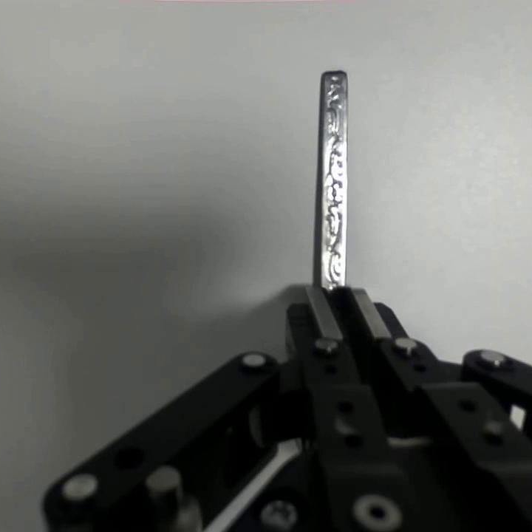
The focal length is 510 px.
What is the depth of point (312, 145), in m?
0.17
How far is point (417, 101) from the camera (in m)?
0.17
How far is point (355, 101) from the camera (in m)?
0.17
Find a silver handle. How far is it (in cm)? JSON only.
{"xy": [333, 185], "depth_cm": 16.6}
